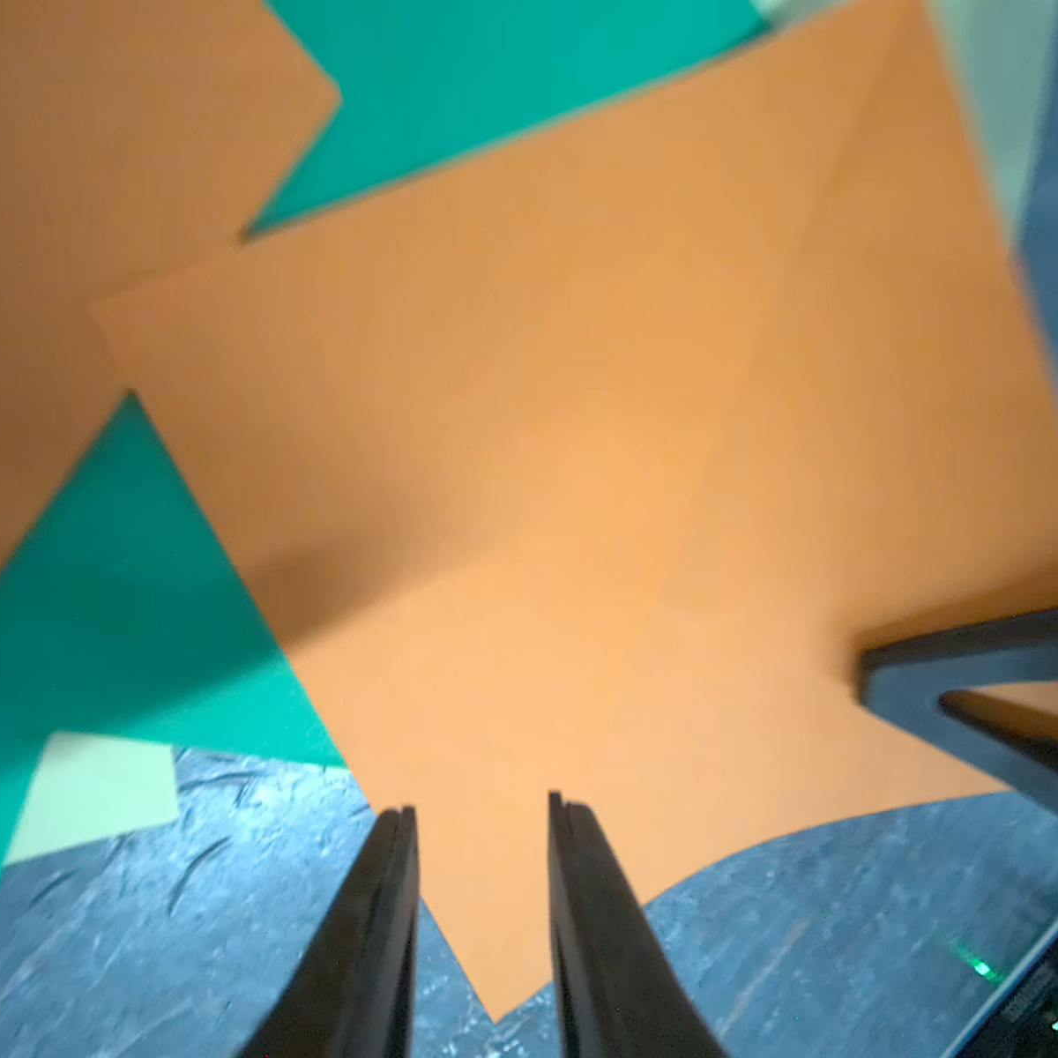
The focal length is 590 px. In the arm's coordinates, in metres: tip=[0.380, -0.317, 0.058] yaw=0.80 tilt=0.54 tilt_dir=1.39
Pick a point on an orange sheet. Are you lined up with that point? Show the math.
Orange sheet: pixel (651, 368)
Going straight down, the gripper lands at: (392, 726)
Error right in the picture ≈ 0.061 m
Error up in the picture ≈ 0.073 m
Picture right, in the arm's axes = (cos(yaw), sin(yaw)) = (cos(0.80), sin(0.80)) = (0.697, 0.717)
Picture up, in the arm's axes = (-sin(yaw), cos(yaw)) = (-0.717, 0.697)
Move = error right * picture right + error up * picture up = 0.061 * (0.697, 0.717) + 0.073 * (-0.717, 0.697) = (-0.010, 0.095) m
Target = tip + move = (0.380, -0.317) + (-0.010, 0.095) = (0.370, -0.222) m
Length of the move = sqrt((-0.010)^2 + 0.095^2) = 0.096 m
Lined up (within 0.02 m)? 0.096 >= 0.02, so no
